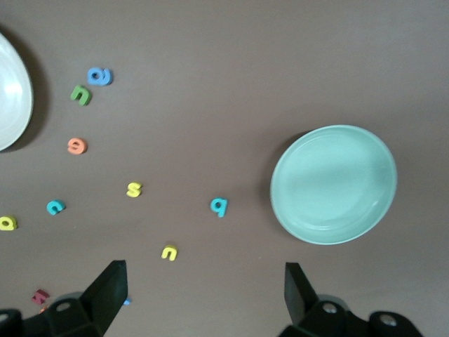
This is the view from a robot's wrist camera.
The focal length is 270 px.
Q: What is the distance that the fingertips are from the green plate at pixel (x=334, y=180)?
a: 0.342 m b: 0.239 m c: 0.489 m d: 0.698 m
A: a
